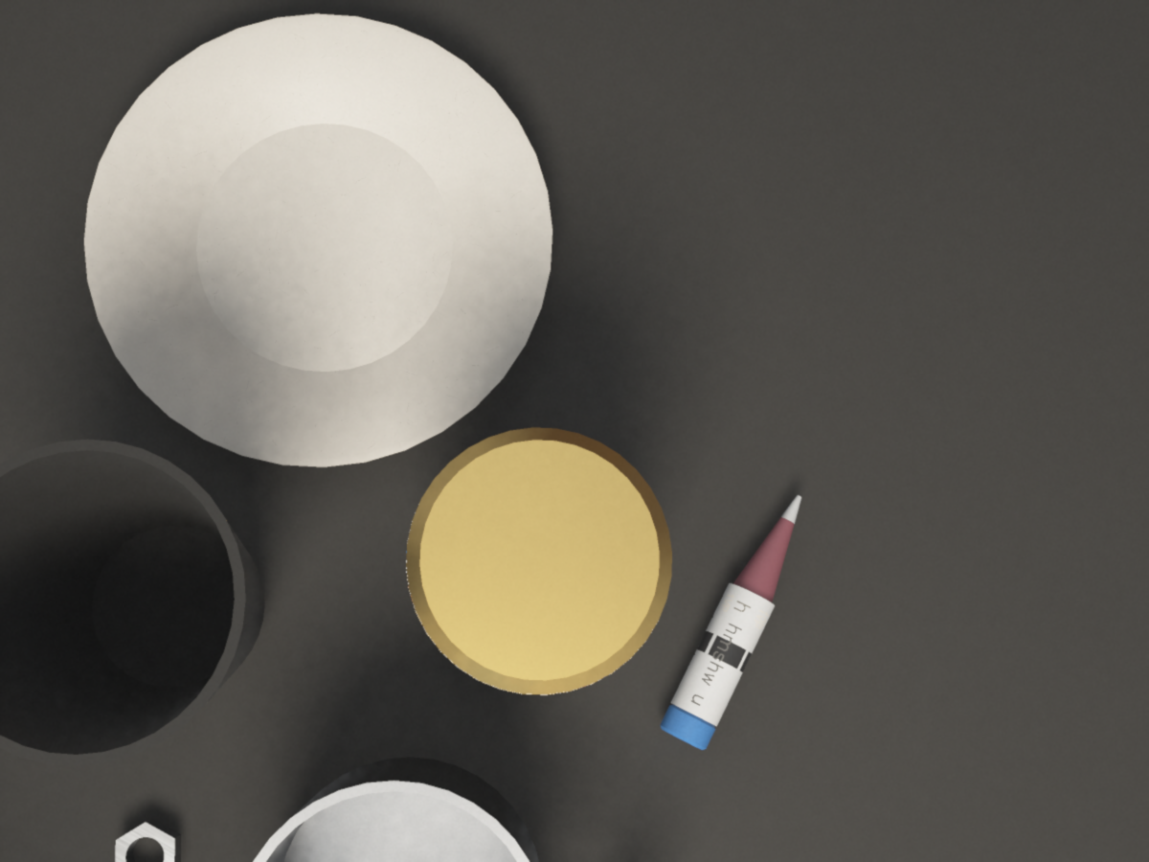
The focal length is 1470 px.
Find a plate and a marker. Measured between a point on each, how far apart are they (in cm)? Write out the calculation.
Plate: at (318, 240), depth ≈ 52.1 cm
Marker: at (730, 640), depth ≈ 49.6 cm
Difference across the image ≈ 19.9 cm
Depth difference = 52.1 - 49.6 = 2.5 cm
Straight-line distance = sqrt(difference across the image^2 + depth difference^2) = sqrt(19.9^2 + 2.5^2) = 20.1 cm
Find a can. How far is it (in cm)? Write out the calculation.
Pixel: (539, 560)
Opposite edges: (406, 560), (671, 560)
Size in pixels = 671 - 406 = 265 px
True size ≈ 7.3 cm
Depth = focal length * true size / size in pixels = 1470 * 7.3 / 265 = 40.5 cm
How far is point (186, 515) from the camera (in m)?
0.48
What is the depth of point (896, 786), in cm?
51.0
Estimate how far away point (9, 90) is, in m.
0.53
